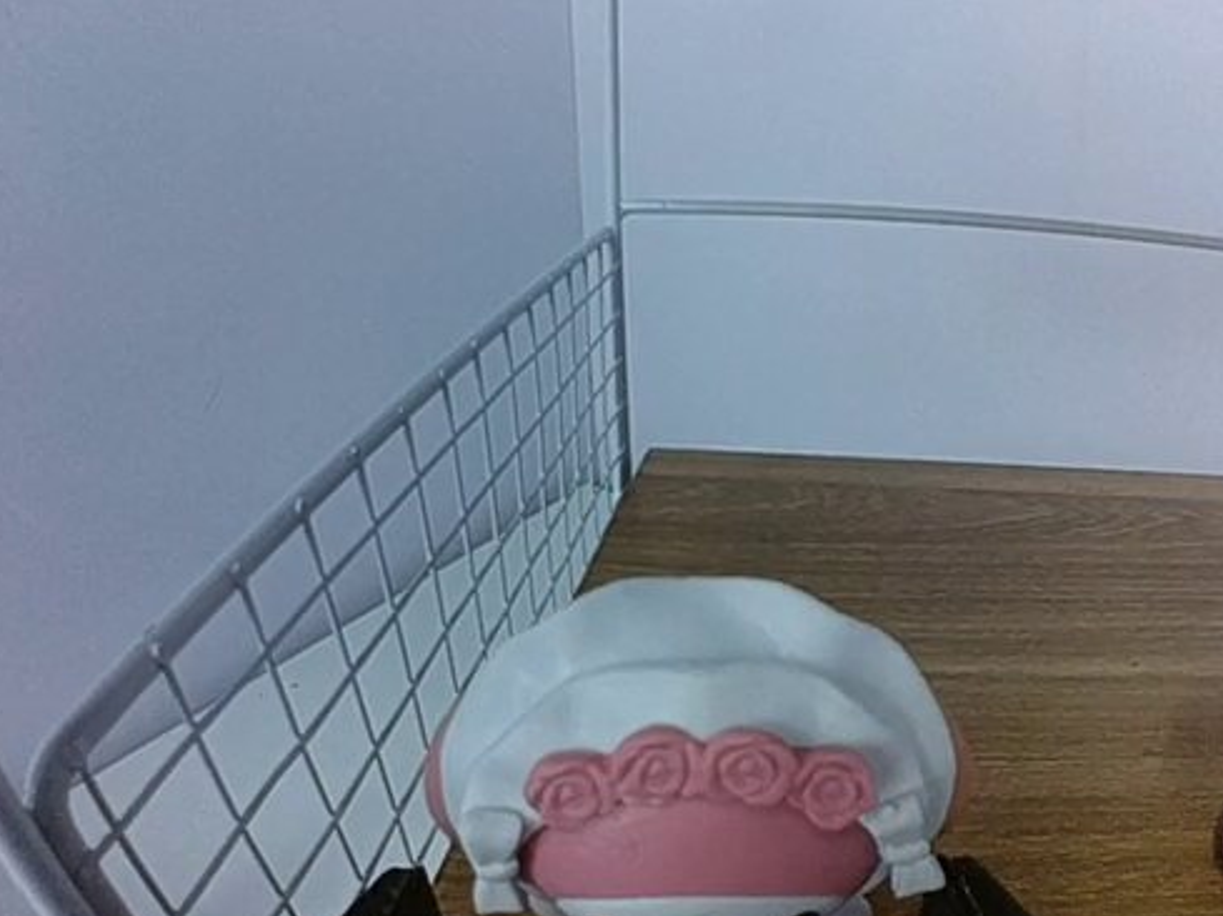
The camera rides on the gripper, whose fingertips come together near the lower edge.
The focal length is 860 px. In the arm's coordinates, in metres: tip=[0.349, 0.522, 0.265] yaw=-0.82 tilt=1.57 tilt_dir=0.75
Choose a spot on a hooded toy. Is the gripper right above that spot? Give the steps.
Hooded toy: at (699, 749)
Going straight down, the gripper lands at: (679, 913)
Error right in the picture ≈ 0.002 m
Error up in the picture ≈ -0.008 m (as if seen from straight overhead; perspective puts the point's pixel above the landing spot)
Picture right, in the arm's axes = (cos(yaw), sin(yaw)) = (cos(-0.82), sin(-0.82)) = (0.682, -0.731)
Picture up, in the arm's axes = (-sin(yaw), cos(yaw)) = (0.731, 0.682)
Move = error right × picture right + error up × picture up = 0.002 × (0.682, -0.731) + (-0.008) × (0.731, 0.682) = (-0.004, -0.007) m
Goal = tip + move = (0.349, 0.522) + (-0.004, -0.007) = (0.345, 0.515) m
Distance to move = √((-0.004)² + (-0.007)²) = 0.008 m
Lined up (within 0.02 m)? 0.008 < 0.02, so yes
